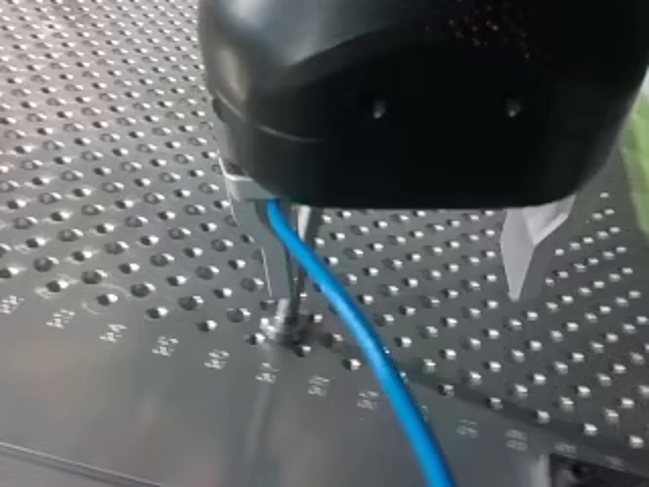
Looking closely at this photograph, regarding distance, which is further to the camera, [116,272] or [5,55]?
[5,55]

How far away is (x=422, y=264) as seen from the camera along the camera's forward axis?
305 millimetres

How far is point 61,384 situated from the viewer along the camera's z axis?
214mm

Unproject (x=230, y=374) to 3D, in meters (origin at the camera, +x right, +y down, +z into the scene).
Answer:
(-0.035, 0.049, 0.231)

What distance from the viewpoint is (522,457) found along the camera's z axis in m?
0.227

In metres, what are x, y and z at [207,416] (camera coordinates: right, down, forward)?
(-0.040, 0.060, 0.215)

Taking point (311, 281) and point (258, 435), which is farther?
point (311, 281)

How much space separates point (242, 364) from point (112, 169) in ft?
0.447

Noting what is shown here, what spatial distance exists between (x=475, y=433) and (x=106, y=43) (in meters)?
0.347

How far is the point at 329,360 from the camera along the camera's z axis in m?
0.246

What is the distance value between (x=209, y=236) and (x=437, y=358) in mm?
118

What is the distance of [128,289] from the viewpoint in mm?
254

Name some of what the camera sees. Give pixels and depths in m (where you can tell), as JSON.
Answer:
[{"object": "thin upright post", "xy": [289, 309], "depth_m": 0.244}, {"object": "blue cable", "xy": [366, 343]}]

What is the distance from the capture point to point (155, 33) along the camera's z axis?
450 millimetres

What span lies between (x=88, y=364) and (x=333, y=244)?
4.98 inches

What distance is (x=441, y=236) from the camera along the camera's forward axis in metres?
0.326

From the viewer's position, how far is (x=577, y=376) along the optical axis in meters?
0.266

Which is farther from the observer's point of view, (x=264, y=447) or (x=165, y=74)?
(x=165, y=74)
